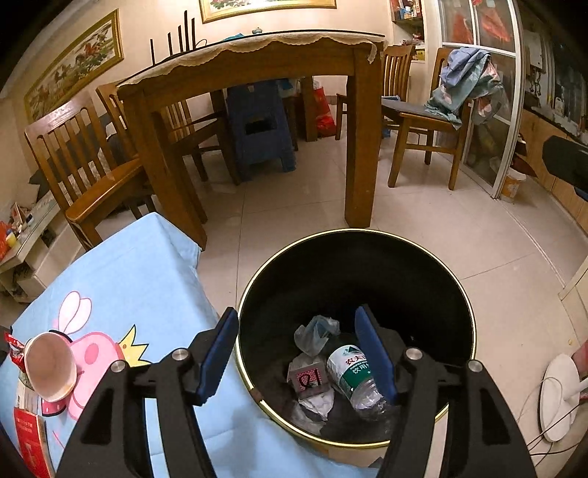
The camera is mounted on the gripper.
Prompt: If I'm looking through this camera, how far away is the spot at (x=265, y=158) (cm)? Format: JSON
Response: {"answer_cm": 131.3}

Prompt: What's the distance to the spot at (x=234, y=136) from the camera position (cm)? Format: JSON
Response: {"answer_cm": 117.0}

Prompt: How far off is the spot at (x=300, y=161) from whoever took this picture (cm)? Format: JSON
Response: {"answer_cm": 153.4}

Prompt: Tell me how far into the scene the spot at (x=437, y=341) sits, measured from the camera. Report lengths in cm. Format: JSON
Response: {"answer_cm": 23.2}

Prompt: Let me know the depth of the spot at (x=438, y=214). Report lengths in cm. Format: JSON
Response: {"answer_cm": 98.5}

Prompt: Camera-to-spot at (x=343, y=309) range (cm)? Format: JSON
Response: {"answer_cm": 37.4}

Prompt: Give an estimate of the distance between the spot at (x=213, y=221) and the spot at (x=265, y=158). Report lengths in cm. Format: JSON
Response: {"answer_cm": 52.9}

